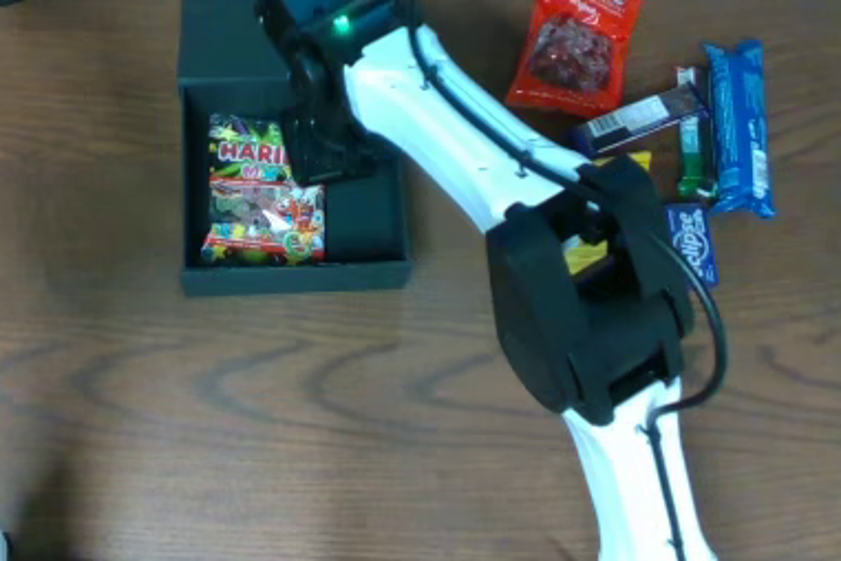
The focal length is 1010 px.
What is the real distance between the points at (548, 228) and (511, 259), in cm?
2.6
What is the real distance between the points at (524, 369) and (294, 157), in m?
0.315
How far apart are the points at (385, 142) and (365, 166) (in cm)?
2.8
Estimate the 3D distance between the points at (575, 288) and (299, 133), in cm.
36.3
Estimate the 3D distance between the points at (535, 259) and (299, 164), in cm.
34.8
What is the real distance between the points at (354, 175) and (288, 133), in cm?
6.6
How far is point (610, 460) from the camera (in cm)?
59.3
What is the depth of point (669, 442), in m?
0.604
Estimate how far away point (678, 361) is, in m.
0.570
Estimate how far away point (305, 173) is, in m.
0.833
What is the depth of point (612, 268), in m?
0.571
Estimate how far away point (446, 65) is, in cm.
62.5
